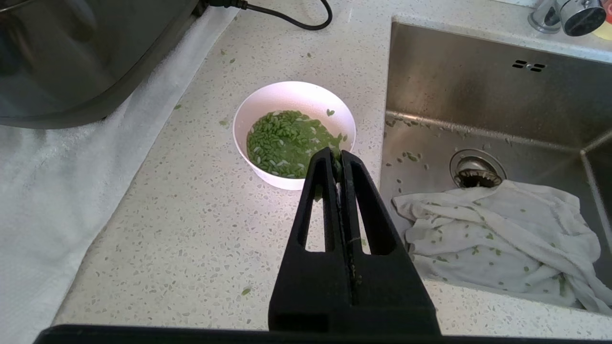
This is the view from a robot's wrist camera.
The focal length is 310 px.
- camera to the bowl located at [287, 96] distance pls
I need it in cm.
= 35.7
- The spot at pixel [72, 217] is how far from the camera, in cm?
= 31.0
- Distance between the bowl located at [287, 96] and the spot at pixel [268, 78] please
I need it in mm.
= 83
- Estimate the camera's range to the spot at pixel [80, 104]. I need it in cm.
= 28.9
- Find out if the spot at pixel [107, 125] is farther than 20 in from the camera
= no
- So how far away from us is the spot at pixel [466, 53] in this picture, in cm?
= 54.7
